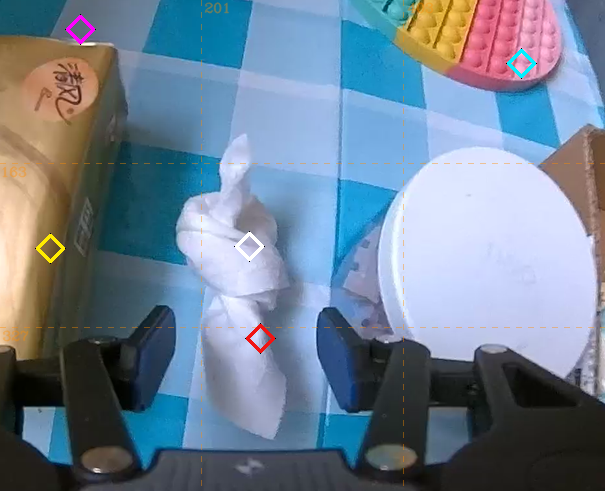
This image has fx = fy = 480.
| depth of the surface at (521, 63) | 30.7 cm |
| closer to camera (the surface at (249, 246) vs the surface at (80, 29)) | The surface at (249, 246) |
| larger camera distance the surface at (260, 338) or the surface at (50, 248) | The surface at (260, 338) |
